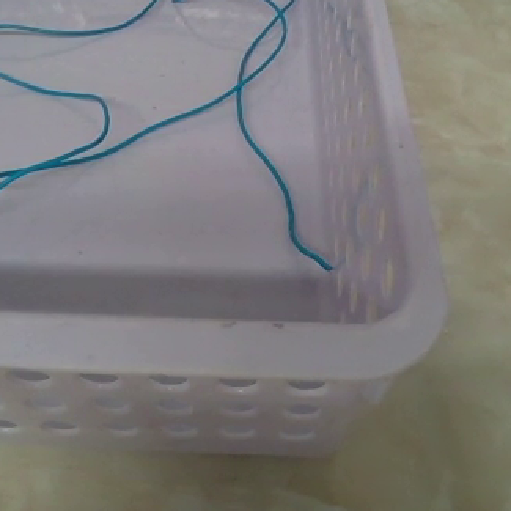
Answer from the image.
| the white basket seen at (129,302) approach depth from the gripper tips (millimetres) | 97 |
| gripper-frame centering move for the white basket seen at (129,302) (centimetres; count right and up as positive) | (-4, -5) |
